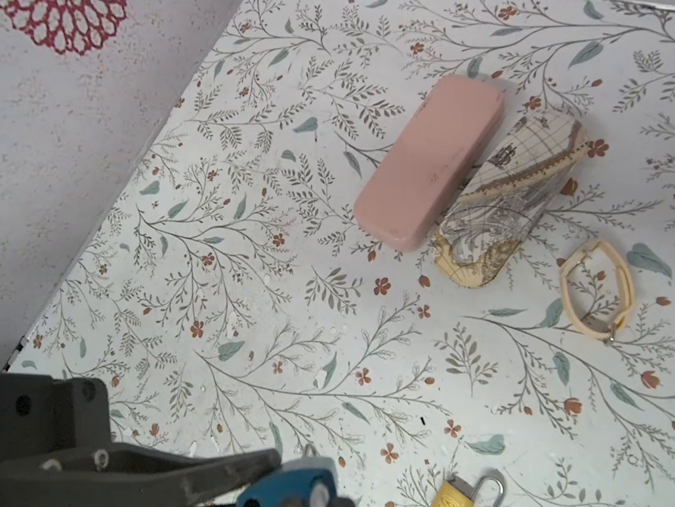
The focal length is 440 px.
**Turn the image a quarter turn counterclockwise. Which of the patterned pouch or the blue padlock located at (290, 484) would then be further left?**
the patterned pouch

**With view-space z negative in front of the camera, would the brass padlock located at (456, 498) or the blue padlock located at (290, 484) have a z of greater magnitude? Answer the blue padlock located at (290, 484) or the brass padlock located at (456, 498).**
the brass padlock

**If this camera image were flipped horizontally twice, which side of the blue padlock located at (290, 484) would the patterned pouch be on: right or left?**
right

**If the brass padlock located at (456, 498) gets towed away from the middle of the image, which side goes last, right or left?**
left

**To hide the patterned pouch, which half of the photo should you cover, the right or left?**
right

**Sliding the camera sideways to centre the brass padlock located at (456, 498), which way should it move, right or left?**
right

